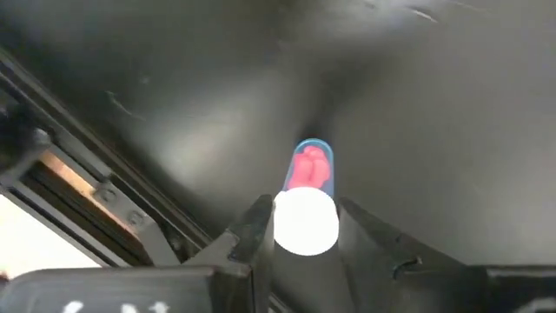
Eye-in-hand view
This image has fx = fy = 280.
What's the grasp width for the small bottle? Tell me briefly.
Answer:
About 2.1 cm across.
